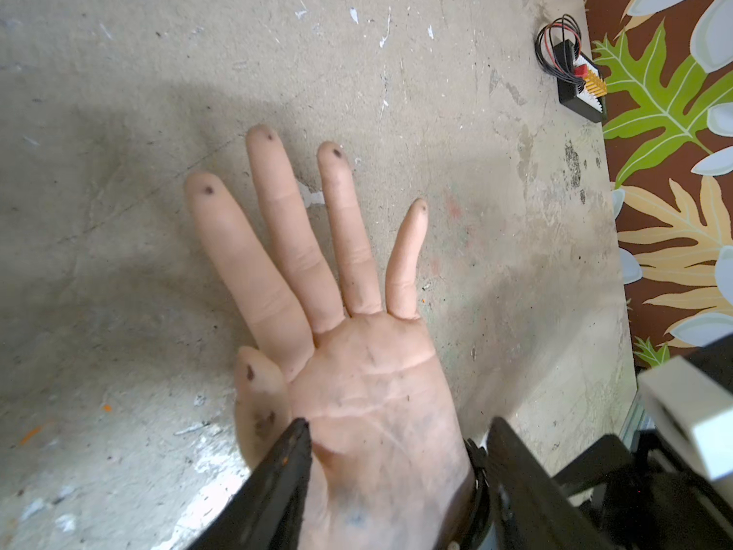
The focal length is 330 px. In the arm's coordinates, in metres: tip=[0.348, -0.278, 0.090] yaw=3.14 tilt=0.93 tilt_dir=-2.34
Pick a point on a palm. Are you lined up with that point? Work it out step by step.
Palm: pixel (367, 395)
Where the gripper would land if lowered straight down: (339, 410)
Offset right in the picture ~ 0.012 m
Offset up in the picture ~ 0.004 m
Picture right, in the arm's axes = (cos(yaw), sin(yaw)) = (cos(3.14), sin(3.14)) = (-1.000, 0.002)
Picture up, in the arm's axes = (-sin(yaw), cos(yaw)) = (-0.002, -1.000)
Move = offset right * picture right + offset up * picture up = 0.012 * (-1.000, 0.002) + 0.004 * (-0.002, -1.000) = (-0.012, -0.004) m
Goal = tip + move = (0.348, -0.278) + (-0.012, -0.004) = (0.336, -0.282) m
Length of the move = sqrt((-0.012)**2 + (-0.004)**2) = 0.013 m
Lined up (within 0.02 m)? 0.013 < 0.02, so yes
